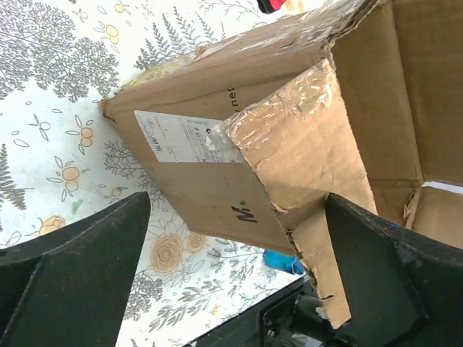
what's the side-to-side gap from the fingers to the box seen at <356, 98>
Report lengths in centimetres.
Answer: 9.0 centimetres right.
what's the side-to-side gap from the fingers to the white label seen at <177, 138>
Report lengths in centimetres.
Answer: 4.3 centimetres left.
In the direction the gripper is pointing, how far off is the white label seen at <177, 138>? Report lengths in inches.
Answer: 2.6 inches.
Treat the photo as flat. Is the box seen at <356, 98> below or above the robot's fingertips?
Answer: Above.
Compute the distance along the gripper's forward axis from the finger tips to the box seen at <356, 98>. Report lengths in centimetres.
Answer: 10.6 centimetres.
